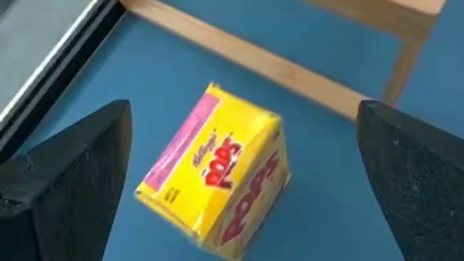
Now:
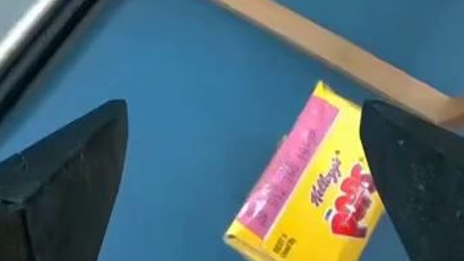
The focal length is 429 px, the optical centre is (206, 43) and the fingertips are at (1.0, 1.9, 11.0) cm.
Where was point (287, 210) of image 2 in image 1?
[175, 171]
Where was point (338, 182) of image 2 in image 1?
[212, 150]
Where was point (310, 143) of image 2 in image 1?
[197, 125]
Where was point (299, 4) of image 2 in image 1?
[254, 35]
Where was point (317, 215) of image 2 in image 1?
[195, 173]
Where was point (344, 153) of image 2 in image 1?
[220, 130]
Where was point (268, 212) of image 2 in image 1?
[163, 174]
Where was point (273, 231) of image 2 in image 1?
[165, 186]
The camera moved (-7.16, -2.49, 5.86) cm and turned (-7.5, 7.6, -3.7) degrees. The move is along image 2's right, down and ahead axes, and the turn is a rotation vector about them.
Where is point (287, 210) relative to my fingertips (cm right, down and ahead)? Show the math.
In image 1: (175, 171)
Lens distortion: small
Corrected for the turn = (175, 171) rotated by (7.5, -7.6, 3.7) degrees = (112, 110)
Disparity in x = 112 - 287 = -175 px
Pixels from centre = 112 - 206 = -94 px
Depth = (focal length * move right - pixels from centre * move ahead) / disparity = (429 * (-7.16) - (-94) * 5.86) / (-175) = (-3071.64 - (-550.84)) / (-175) = -2520.8 / (-175) = 14.4 cm
Right of the camera = (x - centre x) * depth / focal length = (287 - 206) * 14.4 / 429 = 2.7 cm
Down from the camera = (y - centre y) * depth / focal length = (210 - 43) * 14.4 / 429 = 5.6 cm
From the fingertips = (right, down, depth) - fingertips = (2.7, 5.6, 14.4) - (1.0, 1.9, 11.0) = (1.7, 3.7, 3.4) cm
Between the fingers? no
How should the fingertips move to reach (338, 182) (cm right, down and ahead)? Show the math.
In image 1: (212, 150)
Lens distortion: small
Corrected for the turn = (212, 150) rotated by (7.5, -7.6, 3.7) degrees = (150, 91)
Disparity in x = 150 - 338 = -188 px
Pixels from centre = 150 - 206 = -56 px
Depth = (focal length * move right - pixels from centre * move ahead) / disparity = (429 * (-7.16) - (-56) * 5.86) / (-188) = (-3071.64 - (-328.16)) / (-188) = -2743.48 / (-188) = 14.6 cm
Right of the camera = (x - centre x) * depth / focal length = (338 - 206) * 14.6 / 429 = 4.5 cm
Down from the camera = (y - centre y) * depth / focal length = (182 - 43) * 14.6 / 429 = 4.7 cm
From the fingertips = (right, down, depth) - fingertips = (4.5, 4.7, 14.6) - (1.0, 1.9, 11.0) = (3.5, 2.8, 3.6) cm
Between the fingers? no
